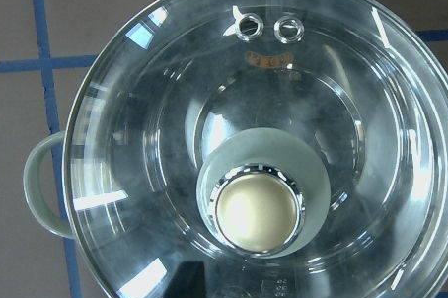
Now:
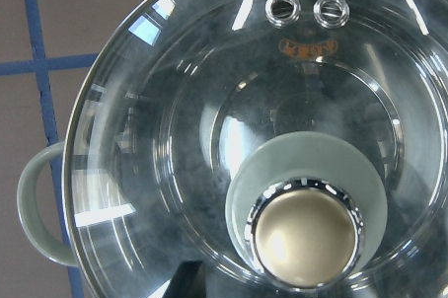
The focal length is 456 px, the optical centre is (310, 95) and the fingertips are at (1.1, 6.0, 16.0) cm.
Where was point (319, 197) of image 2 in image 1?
[271, 180]
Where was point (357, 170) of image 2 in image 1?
[305, 160]
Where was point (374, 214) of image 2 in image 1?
[318, 198]
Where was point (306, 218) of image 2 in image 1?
[259, 196]
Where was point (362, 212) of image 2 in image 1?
[306, 195]
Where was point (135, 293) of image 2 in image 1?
[128, 270]
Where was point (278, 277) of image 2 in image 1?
[234, 243]
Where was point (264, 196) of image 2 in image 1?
[226, 177]
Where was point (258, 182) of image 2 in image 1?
[222, 166]
